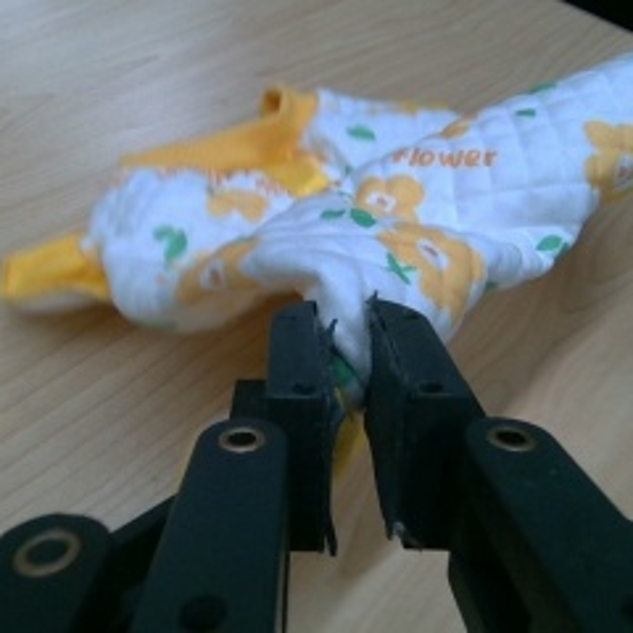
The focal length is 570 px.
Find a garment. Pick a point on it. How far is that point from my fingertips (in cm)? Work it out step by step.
Where the fingertips would meet: at (333, 354), depth ≈ 11.4 cm
Garment: at (410, 204), depth ≈ 16.9 cm
Forward = object depth - fingertip depth = 16.9 - 11.4 = 5.5 cm
Right of the fingertips ≈ 2.7 cm
Down from the fingertips ≈ -4.1 cm
Distance = √(forward² + right² + down²) = √(5.5² + 2.7² + (-4.1)²) = 7.4 cm
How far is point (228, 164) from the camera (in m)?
0.24
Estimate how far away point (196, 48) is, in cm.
35.8
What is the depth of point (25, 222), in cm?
25.5
